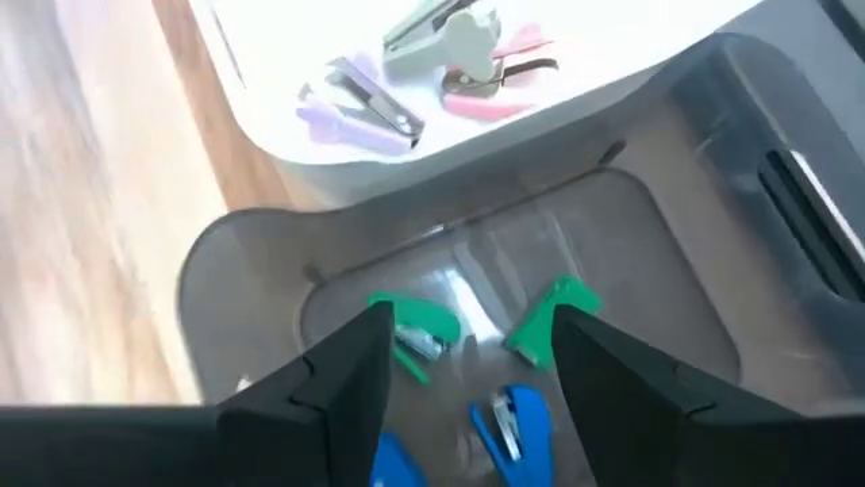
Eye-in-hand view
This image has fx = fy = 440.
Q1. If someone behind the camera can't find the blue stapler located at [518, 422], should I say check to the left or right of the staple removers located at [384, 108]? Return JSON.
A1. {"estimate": "right"}

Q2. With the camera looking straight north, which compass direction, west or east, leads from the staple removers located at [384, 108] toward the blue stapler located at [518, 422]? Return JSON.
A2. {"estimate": "east"}

